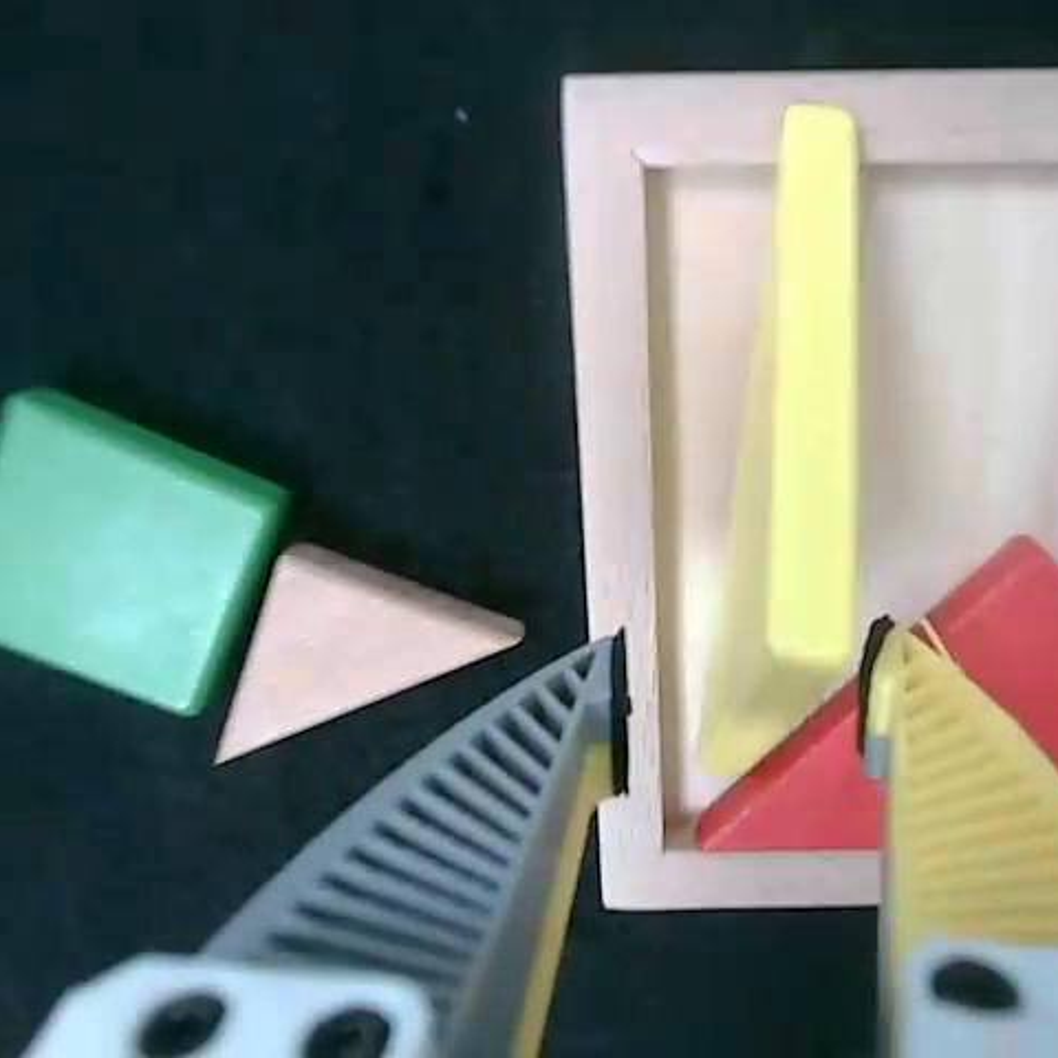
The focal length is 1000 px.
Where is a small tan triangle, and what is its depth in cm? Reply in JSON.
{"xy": [351, 633], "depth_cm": 14.7}
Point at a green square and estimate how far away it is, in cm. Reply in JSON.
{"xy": [135, 541], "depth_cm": 13.8}
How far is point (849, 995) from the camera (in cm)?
17.2
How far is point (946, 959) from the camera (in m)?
0.076
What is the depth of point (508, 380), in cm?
14.2
